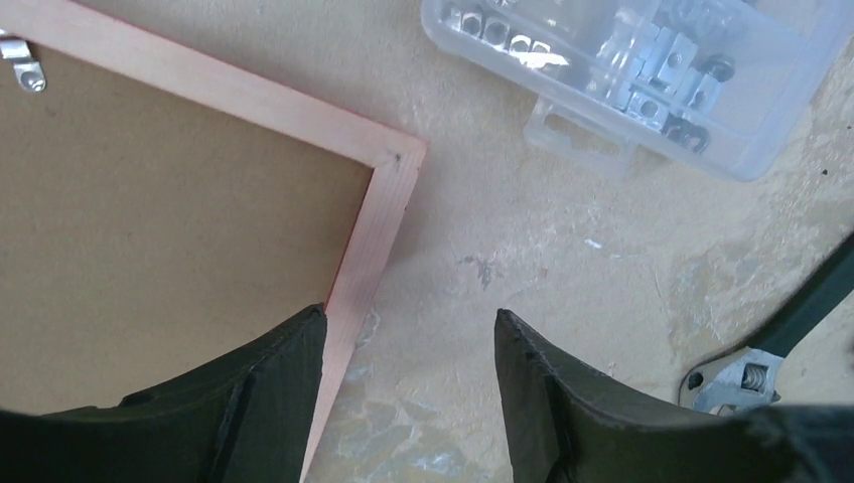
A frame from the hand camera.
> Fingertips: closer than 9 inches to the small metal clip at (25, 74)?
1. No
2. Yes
2. Yes
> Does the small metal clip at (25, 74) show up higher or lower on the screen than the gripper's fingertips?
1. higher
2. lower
1. higher
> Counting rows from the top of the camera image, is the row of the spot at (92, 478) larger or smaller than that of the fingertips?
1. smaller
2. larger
2. larger
